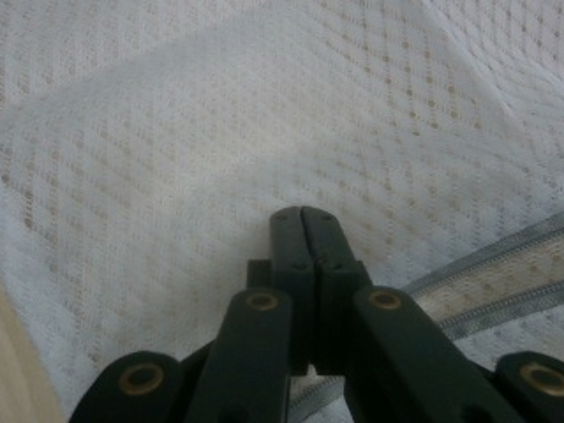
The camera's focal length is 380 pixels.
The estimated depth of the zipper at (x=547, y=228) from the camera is 5 inches.
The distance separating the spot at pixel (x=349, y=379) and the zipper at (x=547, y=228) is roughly 4 inches.
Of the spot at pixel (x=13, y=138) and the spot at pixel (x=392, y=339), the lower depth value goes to the spot at pixel (x=392, y=339).
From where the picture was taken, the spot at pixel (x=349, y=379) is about 3 inches away.
